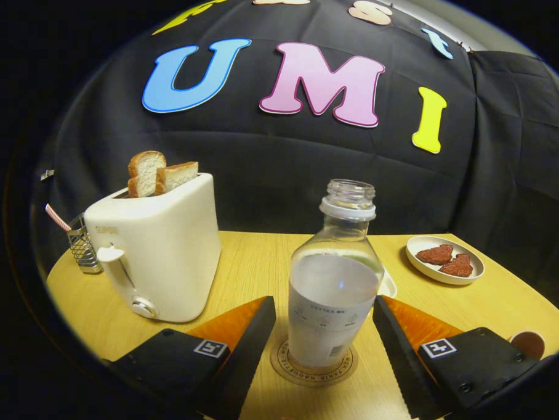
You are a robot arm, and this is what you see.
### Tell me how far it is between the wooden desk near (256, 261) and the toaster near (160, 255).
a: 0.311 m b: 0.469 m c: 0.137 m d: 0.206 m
d: 0.206 m

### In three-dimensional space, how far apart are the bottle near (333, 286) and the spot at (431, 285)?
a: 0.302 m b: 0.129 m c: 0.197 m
a: 0.302 m

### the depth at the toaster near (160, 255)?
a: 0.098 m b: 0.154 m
b: 0.154 m

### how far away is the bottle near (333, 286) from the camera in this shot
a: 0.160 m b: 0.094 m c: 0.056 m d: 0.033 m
b: 0.094 m

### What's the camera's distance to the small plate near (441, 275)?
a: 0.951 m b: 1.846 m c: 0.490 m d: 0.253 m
d: 0.253 m

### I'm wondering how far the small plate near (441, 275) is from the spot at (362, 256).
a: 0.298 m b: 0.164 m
a: 0.298 m

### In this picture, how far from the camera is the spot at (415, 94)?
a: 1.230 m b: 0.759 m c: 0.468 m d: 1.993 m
c: 0.468 m

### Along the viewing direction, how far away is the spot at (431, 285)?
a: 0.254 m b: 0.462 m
a: 0.254 m

